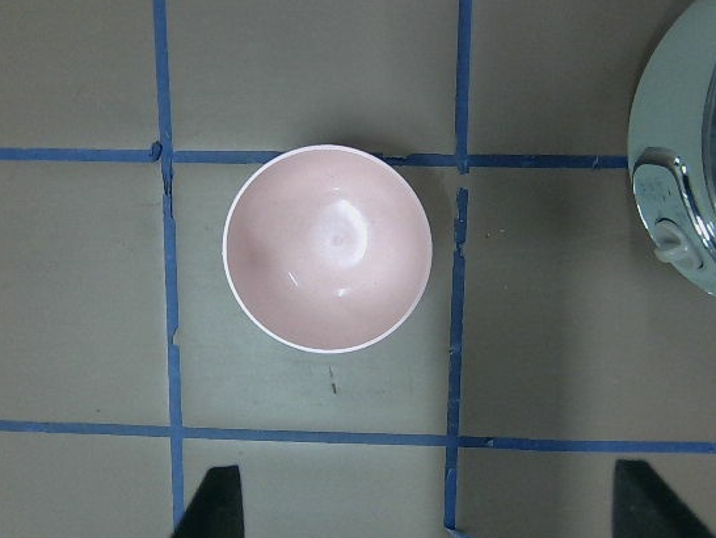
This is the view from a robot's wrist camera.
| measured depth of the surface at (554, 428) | 511 mm |
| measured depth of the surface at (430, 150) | 480 mm |
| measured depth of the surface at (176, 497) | 547 mm |
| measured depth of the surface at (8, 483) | 555 mm |
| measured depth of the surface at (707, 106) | 341 mm |
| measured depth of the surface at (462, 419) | 515 mm |
